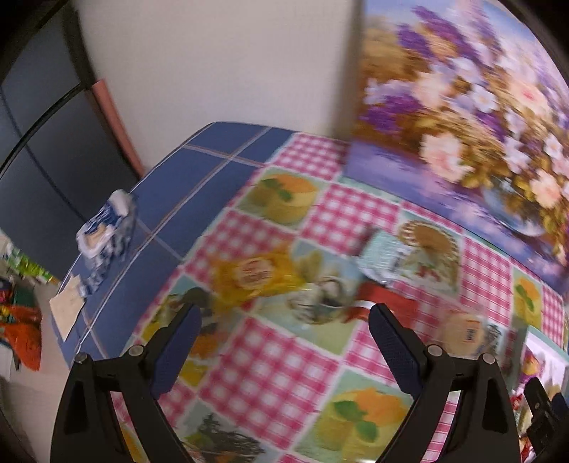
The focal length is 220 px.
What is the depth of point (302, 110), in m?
0.412
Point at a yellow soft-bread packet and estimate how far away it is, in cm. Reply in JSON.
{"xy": [269, 274], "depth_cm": 22.6}
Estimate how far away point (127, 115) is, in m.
0.795
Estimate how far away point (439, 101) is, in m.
0.189
